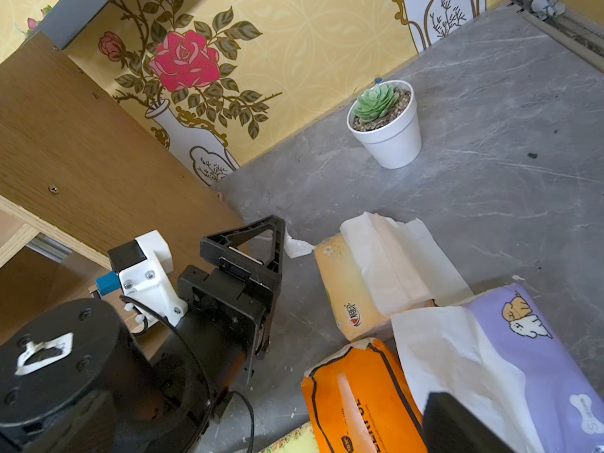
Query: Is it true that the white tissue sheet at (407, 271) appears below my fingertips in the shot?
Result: No.
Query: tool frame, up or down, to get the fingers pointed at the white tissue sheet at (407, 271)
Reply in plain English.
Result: For pointing at the white tissue sheet at (407, 271), the required vertical shift in the end effector's frame is down.
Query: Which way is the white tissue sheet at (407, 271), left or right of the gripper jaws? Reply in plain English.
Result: Relative to the gripper, the white tissue sheet at (407, 271) is on the right.
